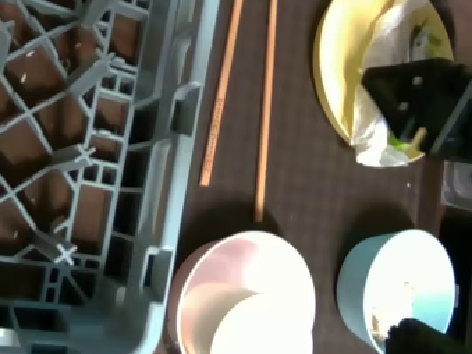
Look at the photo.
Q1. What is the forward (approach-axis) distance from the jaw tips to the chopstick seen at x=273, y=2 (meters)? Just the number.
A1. 0.355

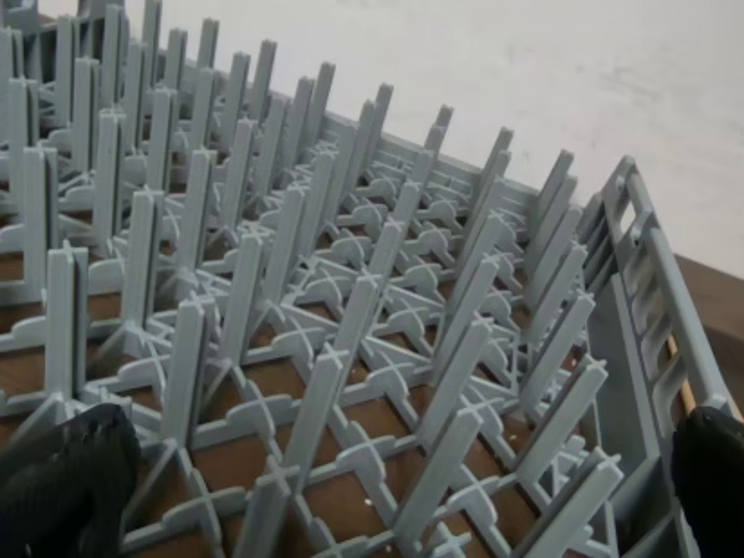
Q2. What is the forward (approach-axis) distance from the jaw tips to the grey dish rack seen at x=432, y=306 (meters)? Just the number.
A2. 0.255

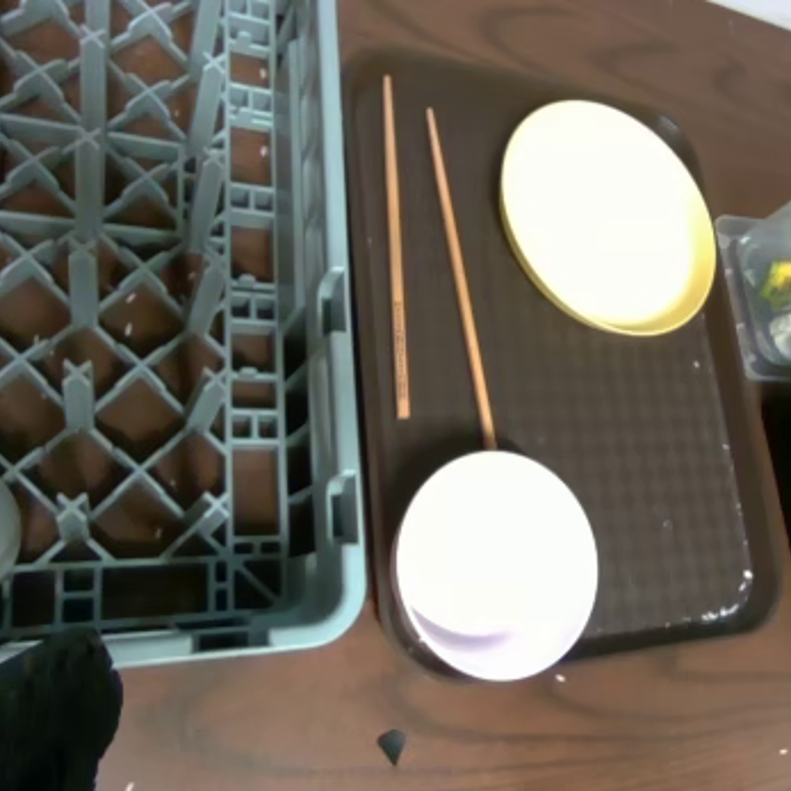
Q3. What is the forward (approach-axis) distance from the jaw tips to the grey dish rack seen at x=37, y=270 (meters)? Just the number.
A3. 0.289

